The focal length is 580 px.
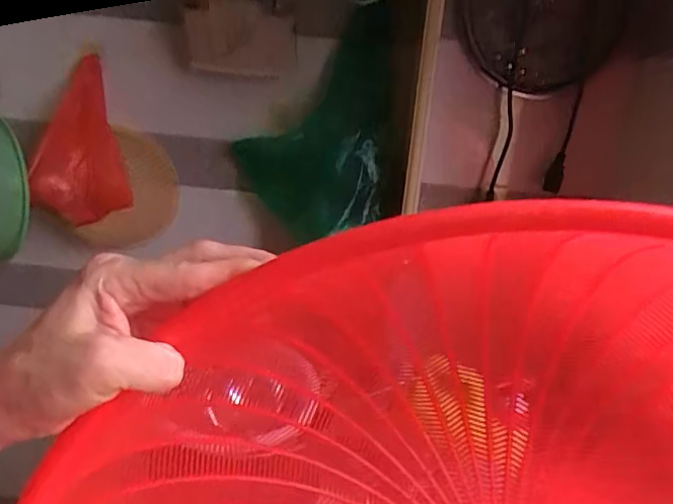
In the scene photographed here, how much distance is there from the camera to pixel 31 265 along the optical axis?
123.1cm

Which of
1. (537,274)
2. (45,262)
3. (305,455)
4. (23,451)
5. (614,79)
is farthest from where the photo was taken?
(23,451)

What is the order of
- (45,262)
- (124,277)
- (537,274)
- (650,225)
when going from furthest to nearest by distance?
(45,262) → (537,274) → (124,277) → (650,225)

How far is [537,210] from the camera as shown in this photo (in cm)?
24.1

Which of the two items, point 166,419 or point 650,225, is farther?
point 166,419

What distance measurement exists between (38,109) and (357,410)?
100.7 centimetres

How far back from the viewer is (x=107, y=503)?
0.351 m

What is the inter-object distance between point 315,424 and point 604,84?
0.552 m

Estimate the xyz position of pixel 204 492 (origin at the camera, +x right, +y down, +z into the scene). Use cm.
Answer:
(-9.5, 17.3, 41.9)

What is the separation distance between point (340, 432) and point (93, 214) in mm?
798

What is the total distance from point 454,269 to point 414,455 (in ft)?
0.649

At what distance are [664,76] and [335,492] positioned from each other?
63.2 centimetres

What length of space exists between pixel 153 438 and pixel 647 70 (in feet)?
2.251

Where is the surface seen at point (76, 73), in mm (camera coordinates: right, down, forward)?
(-500, -344, 1124)

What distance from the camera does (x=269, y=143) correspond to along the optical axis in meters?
1.077

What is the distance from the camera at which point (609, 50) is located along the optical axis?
66.1cm

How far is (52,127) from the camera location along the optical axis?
1134 mm

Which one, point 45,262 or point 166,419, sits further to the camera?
point 45,262

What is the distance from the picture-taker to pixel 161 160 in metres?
1.161

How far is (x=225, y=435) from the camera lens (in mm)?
408

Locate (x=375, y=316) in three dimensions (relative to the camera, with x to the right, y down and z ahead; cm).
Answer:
(2.6, 4.3, 39.0)

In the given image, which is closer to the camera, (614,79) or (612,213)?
(612,213)

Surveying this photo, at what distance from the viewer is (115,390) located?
251 millimetres
